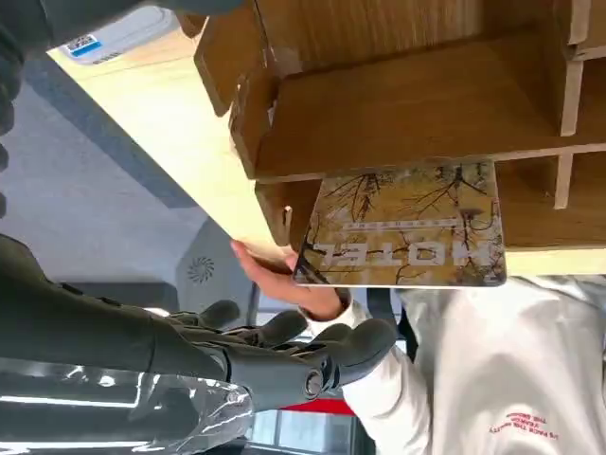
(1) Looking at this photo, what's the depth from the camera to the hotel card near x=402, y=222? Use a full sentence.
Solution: From the viewpoint of this photo, the hotel card near x=402, y=222 is 4.7 in away.
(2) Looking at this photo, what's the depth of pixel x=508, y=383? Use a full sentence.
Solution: From the viewpoint of this photo, pixel x=508, y=383 is 30.7 in away.
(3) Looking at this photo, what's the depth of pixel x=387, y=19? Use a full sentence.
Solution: From the viewpoint of this photo, pixel x=387, y=19 is 6.0 in away.
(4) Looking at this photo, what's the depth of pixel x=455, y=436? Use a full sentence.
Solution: From the viewpoint of this photo, pixel x=455, y=436 is 30.7 in away.
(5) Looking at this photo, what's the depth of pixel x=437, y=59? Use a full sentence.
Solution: From the viewpoint of this photo, pixel x=437, y=59 is 6.0 in away.
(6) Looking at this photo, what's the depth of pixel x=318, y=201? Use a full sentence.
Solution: From the viewpoint of this photo, pixel x=318, y=201 is 5.4 in away.
